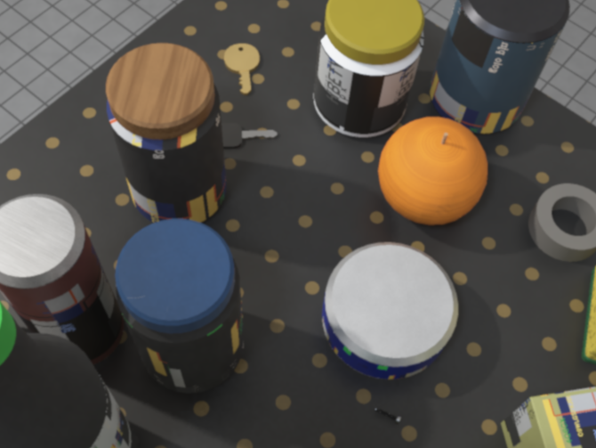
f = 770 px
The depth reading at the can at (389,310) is 482 mm.
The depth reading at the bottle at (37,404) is 311 mm.
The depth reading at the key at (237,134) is 579 mm.
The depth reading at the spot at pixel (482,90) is 544 mm.
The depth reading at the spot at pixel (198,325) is 394 mm.
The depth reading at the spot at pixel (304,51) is 623 mm.
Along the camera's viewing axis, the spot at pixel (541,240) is 541 mm out.
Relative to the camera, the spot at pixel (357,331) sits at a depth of 475 mm.
